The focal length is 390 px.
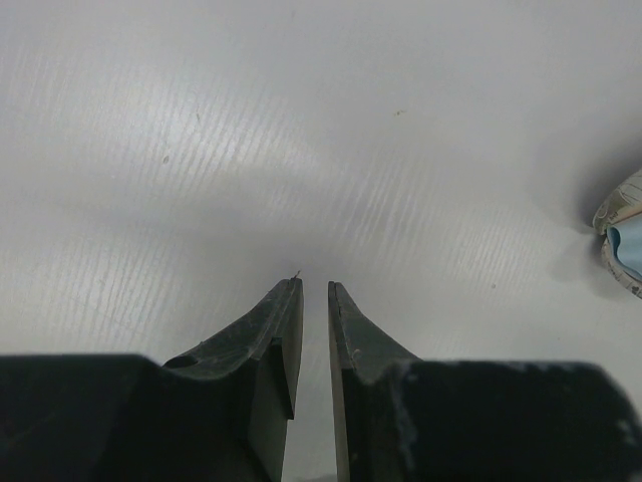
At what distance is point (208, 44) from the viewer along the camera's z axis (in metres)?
0.178

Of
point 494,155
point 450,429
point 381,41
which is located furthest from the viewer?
point 494,155

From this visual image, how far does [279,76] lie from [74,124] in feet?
0.308

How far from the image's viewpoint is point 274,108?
188mm

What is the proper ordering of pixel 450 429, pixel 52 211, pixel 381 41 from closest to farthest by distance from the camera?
1. pixel 450 429
2. pixel 52 211
3. pixel 381 41

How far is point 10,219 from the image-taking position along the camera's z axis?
6.74 inches

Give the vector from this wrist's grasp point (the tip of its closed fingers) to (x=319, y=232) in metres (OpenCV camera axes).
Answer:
(0.002, -0.023, 0.052)

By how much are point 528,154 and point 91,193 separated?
22.8 cm

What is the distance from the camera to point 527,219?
0.746 ft

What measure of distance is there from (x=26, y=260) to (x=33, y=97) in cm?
7.1

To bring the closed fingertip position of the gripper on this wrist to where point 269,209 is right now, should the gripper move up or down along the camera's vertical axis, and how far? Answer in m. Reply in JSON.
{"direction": "up", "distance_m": 0.034}

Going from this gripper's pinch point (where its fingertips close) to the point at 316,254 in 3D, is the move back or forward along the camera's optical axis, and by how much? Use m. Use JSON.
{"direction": "forward", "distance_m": 0.054}

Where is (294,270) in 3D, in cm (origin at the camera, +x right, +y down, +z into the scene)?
(-1.6, 1.3, 20.2)

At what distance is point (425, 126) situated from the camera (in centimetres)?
20.6

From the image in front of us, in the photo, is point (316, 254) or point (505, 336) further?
point (505, 336)

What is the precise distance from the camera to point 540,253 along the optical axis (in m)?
0.233

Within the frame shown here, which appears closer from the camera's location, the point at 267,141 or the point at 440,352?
the point at 267,141

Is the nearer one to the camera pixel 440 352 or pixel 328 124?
pixel 328 124

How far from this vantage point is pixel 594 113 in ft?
0.746

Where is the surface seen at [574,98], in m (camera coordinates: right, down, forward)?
(0.143, -0.084, 0.223)

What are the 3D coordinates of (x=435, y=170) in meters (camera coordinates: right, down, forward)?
(0.059, -0.040, 0.211)

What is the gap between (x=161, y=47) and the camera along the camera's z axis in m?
0.174

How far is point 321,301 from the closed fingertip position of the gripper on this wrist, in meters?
0.060

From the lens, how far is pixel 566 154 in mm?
227

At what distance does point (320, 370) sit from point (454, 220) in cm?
11.1

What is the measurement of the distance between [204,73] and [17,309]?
0.138 metres

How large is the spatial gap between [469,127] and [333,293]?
0.139m
